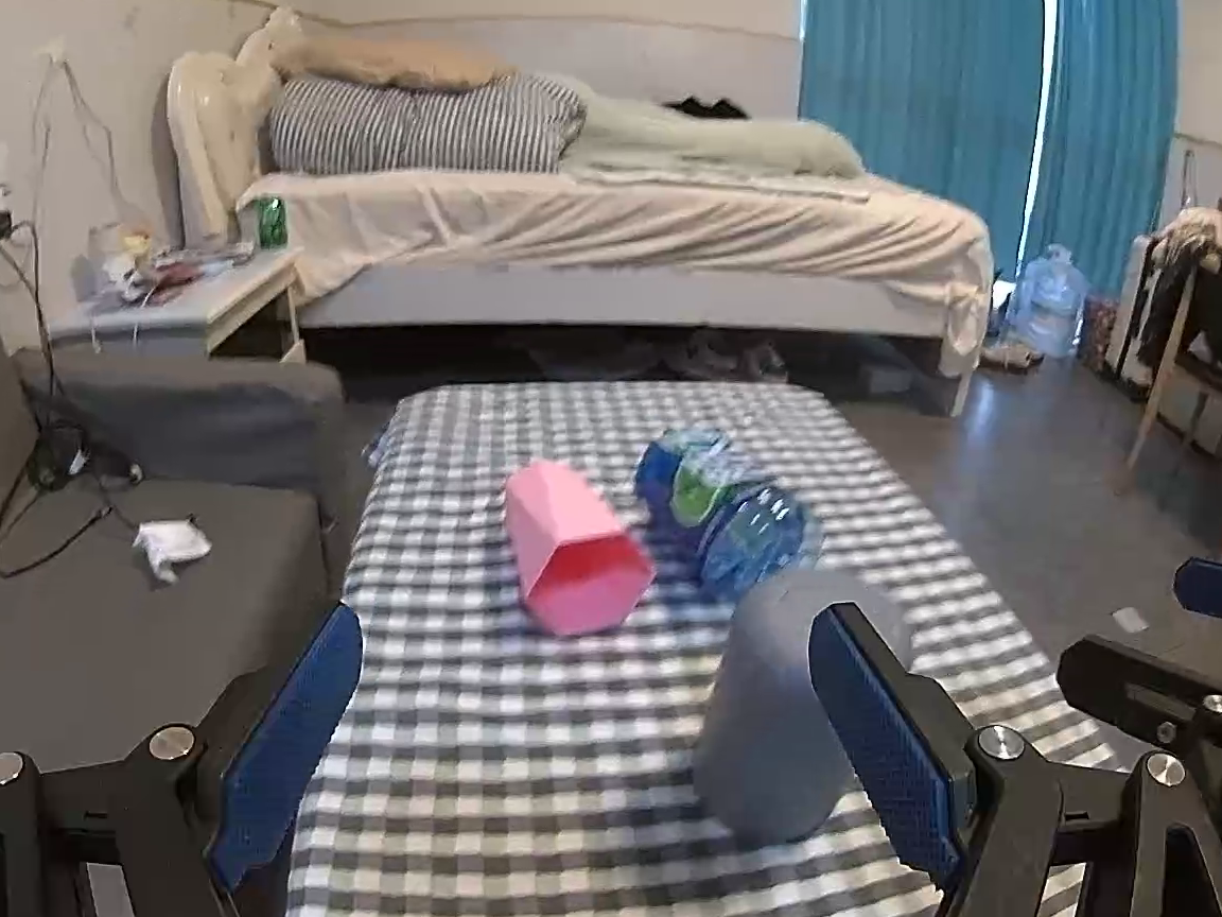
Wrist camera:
Sorting items by how far they are from the camera, farthest first, does the smooth matte grey cup at (769, 767) come after the pink cup at (581, 561)?
Options: no | yes
Answer: yes
If a sensor reports each object's distance from the lens in meters, which reading would be lower, the pink cup at (581, 561) or the smooth matte grey cup at (769, 767)?
Options: the pink cup | the smooth matte grey cup
Answer: the smooth matte grey cup
Suppose someone rolled the smooth matte grey cup at (769, 767) directly at the pink cup at (581, 561). Would it head toward the left or right of the photo?
Options: right | left
Answer: left
Sweeping upward from the bottom border of the picture, would the smooth matte grey cup at (769, 767) be reached after the pink cup at (581, 561)?
Options: no | yes
Answer: no
Which sits closer to the frame's left border: the pink cup at (581, 561) or the smooth matte grey cup at (769, 767)?
Options: the smooth matte grey cup | the pink cup
Answer: the pink cup
